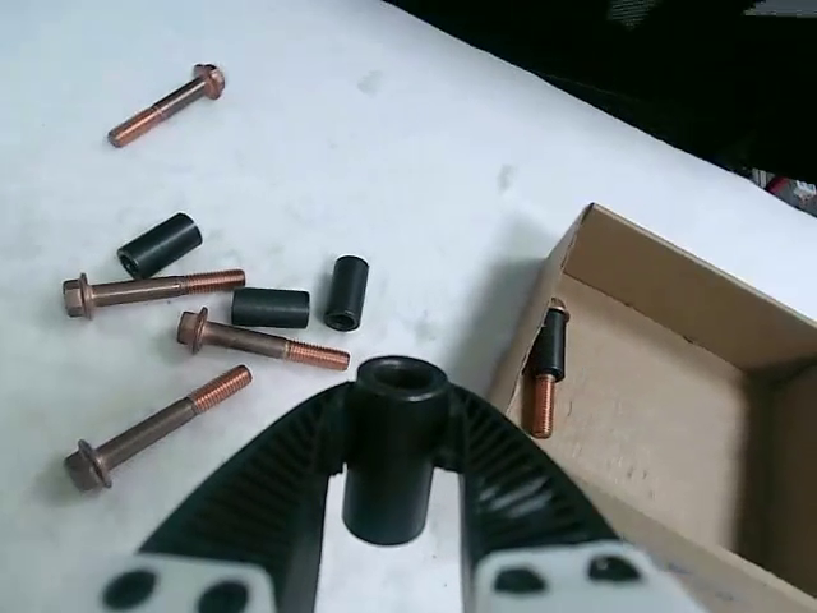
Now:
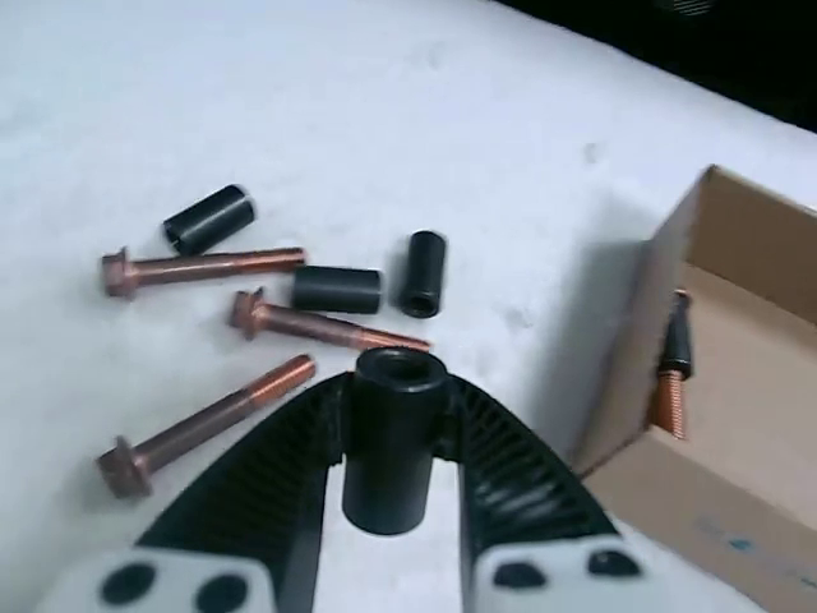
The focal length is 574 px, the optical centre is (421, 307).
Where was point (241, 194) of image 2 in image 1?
[190, 221]
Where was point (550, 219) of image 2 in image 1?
[462, 240]
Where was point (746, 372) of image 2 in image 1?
[612, 374]
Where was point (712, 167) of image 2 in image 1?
[592, 205]
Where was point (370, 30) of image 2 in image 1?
[308, 54]
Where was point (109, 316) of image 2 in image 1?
[71, 334]
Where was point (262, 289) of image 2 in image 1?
[206, 308]
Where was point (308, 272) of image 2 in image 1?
[245, 293]
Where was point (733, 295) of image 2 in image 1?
[610, 308]
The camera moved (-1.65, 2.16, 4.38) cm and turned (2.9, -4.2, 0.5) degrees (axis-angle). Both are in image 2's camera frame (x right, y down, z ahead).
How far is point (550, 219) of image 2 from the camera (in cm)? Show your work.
Same point in image 1: (462, 240)
Lens distortion: small
Corrected for the turn = (462, 240) rotated by (-2.9, 4.2, -0.5) degrees = (504, 268)
Parallax in y = 268 - 219 = 49 px
Pixels from centre = 268 - 307 = -39 px
Depth = (focal length · move down - pixels from centre · move ahead) / parallax = (574 · 2.16 - (-39) · 4.38) / 49 = (1239.84 - (-170.82)) / 49 = 1410.66 / 49 = 28.8 cm
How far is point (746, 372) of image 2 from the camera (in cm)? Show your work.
Same point in image 1: (612, 374)
Lens distortion: small
Corrected for the turn = (612, 374) rotated by (-2.9, 4.2, -0.5) degrees = (662, 404)
Parallax in x = 662 - 746 = -84 px
Pixels from centre = 662 - 421 = 241 px
Depth = (focal length · move right - pixels from centre · move ahead) / parallax = (574 · (-1.65) - 241 · 4.38) / (-84) = (-947.1 - 1055.58) / (-84) = -2002.68 / (-84) = 23.8 cm
